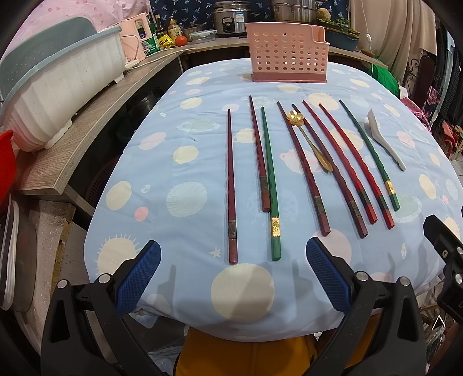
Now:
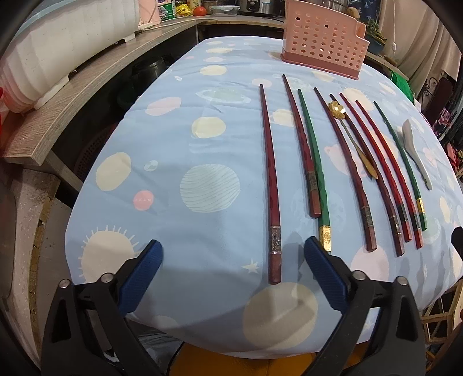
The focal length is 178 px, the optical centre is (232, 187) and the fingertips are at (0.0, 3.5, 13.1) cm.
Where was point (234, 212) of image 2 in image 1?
[203, 214]
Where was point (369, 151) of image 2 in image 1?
[325, 148]
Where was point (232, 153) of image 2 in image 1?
[203, 172]
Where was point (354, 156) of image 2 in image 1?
[309, 156]
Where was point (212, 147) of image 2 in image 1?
[188, 169]
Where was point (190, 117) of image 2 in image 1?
[172, 148]
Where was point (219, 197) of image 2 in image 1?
[192, 205]
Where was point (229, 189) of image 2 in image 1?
[199, 198]
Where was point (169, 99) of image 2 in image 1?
[156, 134]
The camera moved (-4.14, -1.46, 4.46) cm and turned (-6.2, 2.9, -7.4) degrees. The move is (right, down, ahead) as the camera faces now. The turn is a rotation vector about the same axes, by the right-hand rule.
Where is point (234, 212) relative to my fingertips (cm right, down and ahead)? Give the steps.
In image 1: (203, 214)
Lens distortion: small
With the camera's turn undone = (203, 214) rotated by (6.2, -2.9, 7.4) degrees = (192, 190)
Disparity in x = 192 - 234 = -42 px
Pixels from centre = 192 - 232 = -40 px
Depth = (focal length * move right - pixels from centre * move ahead) / disparity = (178 * (-4.14) - (-40) * 4.46) / (-42) = (-736.92 - (-178.4)) / (-42) = -558.52 / (-42) = 13.3 cm
Right of the camera = (x - centre x) * depth / focal length = (234 - 232) * 13.3 / 178 = 0.1 cm
Down from the camera = (y - centre y) * depth / focal length = (212 - 187) * 13.3 / 178 = 1.9 cm
Offset = (right, down, depth) - fingertips = (0.1, 1.9, 13.3) - (0.0, 3.5, 13.1) = (0.1, -1.6, 0.2) cm
Between the fingers? maybe
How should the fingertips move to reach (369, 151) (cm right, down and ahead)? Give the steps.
In image 1: (325, 148)
Lens distortion: too large to triangulate
Depth ~ 15.6 cm
Right of the camera ~ 15.6 cm
Down from the camera ~ -4.1 cm
Offset = (right, down, depth) - fingertips = (15.6, -4.1, 15.6) - (0.0, 3.5, 13.1) = (15.6, -7.6, 2.5) cm
Between the fingers? no
